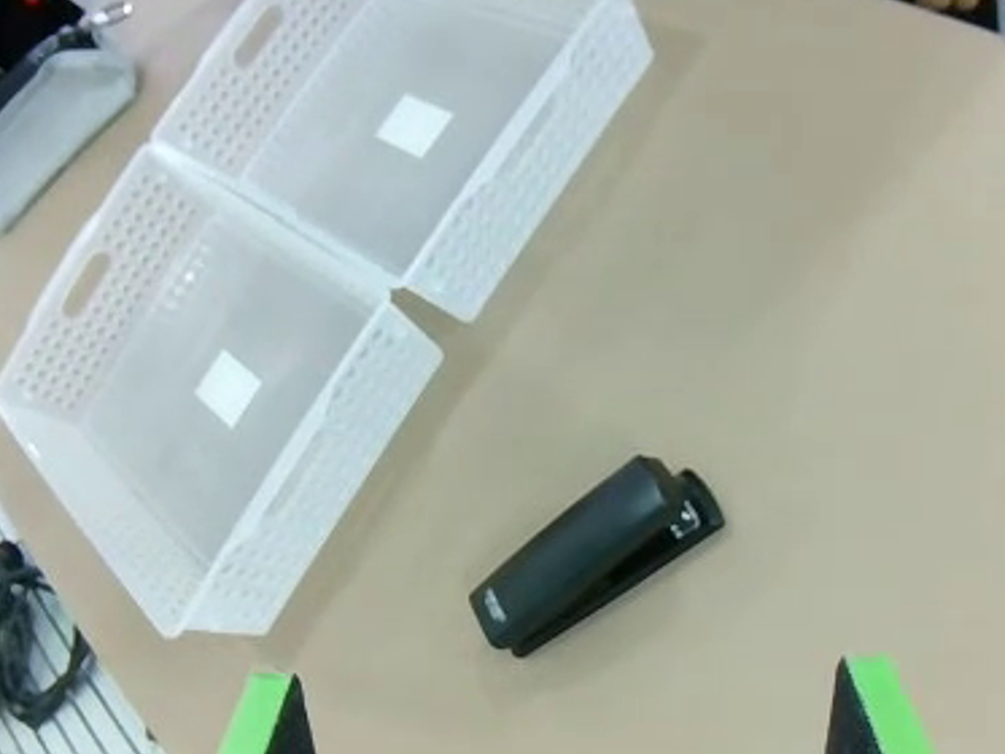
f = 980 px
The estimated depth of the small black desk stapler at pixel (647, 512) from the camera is 0.416 metres.
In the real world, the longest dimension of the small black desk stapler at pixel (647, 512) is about 0.119 metres.
